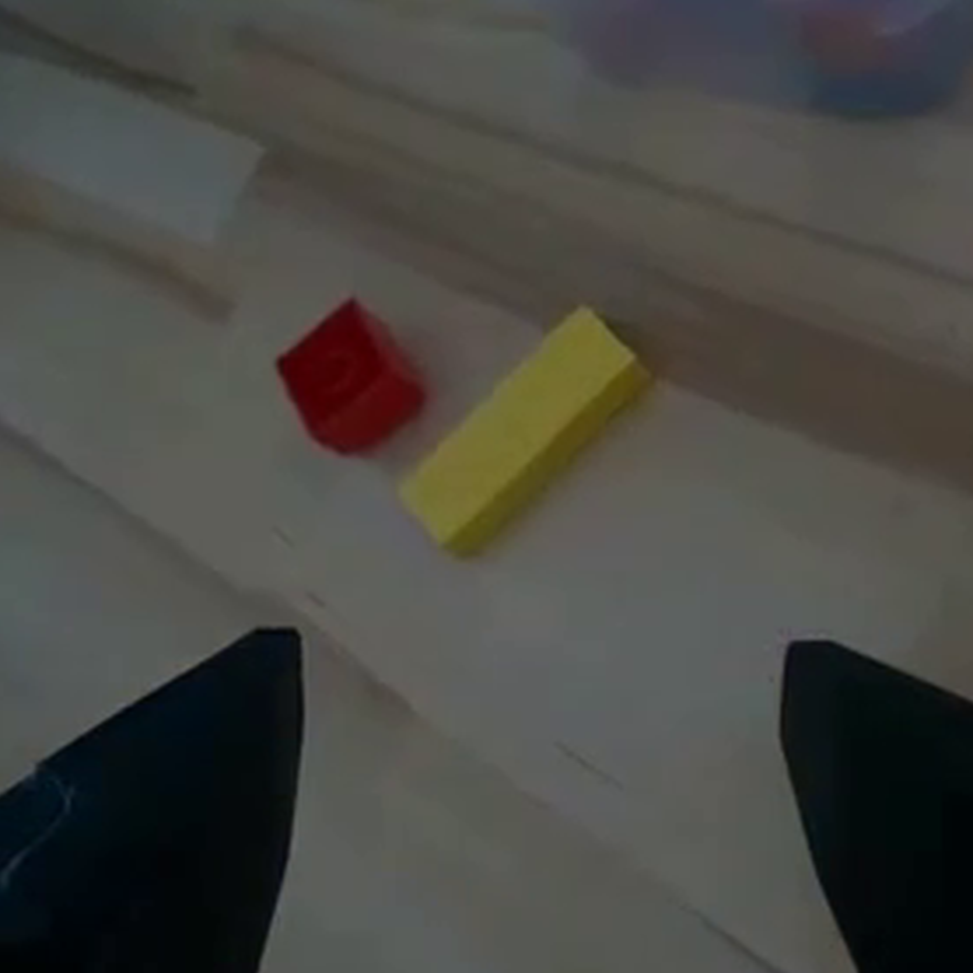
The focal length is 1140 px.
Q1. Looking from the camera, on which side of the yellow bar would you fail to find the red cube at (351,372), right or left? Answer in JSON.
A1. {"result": "right"}

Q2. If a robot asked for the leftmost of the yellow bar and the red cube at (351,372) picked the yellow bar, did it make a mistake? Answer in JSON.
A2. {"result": "yes"}

